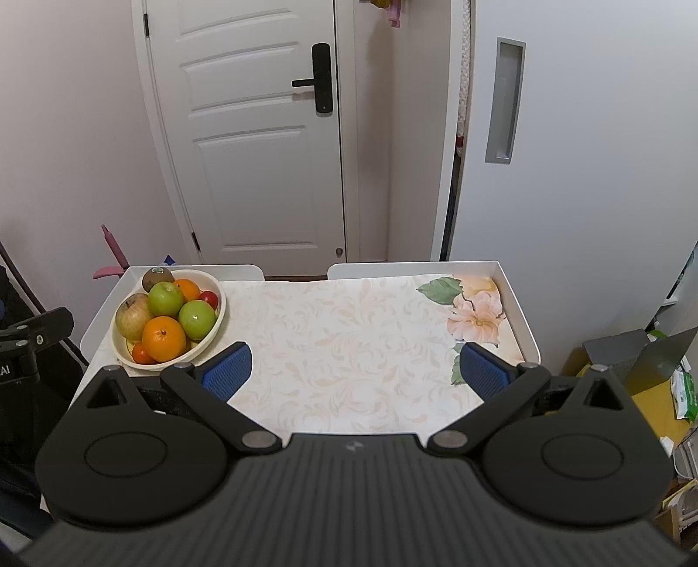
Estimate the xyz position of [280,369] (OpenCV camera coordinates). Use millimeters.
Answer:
(-91, 128, 392)

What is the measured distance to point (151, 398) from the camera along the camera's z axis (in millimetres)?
73

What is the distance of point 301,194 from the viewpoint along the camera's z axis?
53.92 inches

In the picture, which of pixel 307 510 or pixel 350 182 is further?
pixel 350 182

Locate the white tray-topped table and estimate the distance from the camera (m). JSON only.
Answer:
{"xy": [514, 307], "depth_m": 0.420}

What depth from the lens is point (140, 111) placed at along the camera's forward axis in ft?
3.36

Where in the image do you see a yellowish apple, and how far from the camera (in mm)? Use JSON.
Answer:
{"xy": [132, 315], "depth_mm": 374}

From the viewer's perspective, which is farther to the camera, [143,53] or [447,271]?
[143,53]

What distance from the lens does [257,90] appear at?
1.08 meters

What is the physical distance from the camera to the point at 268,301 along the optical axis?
485 mm

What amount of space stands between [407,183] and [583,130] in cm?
48.8

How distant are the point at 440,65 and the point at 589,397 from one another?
48.4 centimetres

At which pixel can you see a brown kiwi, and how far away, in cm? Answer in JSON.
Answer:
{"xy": [157, 277], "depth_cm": 43.3}

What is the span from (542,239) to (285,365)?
0.51 metres

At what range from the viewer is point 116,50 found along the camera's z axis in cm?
76.7

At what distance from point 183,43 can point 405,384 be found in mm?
1370

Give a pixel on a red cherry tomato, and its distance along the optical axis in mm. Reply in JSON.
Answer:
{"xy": [209, 298], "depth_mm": 450}

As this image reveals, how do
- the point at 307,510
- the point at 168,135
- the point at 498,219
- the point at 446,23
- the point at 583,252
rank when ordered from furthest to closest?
the point at 168,135 → the point at 583,252 → the point at 498,219 → the point at 446,23 → the point at 307,510

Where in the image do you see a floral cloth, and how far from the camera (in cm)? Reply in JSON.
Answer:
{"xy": [349, 340], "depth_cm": 42.7}

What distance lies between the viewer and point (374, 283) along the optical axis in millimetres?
503

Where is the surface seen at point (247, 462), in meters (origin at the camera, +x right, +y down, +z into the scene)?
(-0.019, 0.035, 0.049)

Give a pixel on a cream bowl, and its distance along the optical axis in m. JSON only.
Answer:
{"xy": [217, 320], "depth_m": 0.412}

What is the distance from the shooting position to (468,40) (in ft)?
1.14
